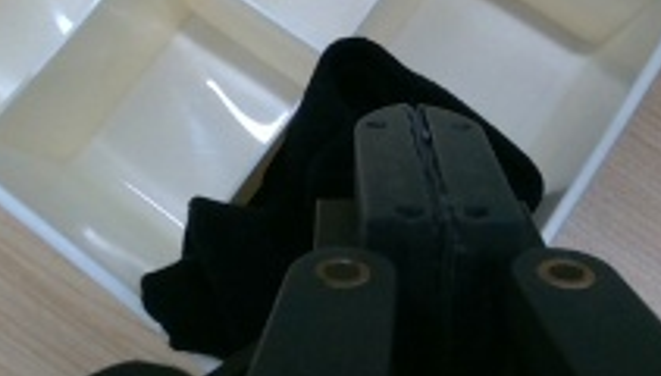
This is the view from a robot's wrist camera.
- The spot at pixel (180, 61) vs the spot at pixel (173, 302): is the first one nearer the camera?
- No.
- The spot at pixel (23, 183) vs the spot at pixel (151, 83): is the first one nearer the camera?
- Yes.
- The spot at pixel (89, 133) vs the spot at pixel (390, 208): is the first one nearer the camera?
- No.
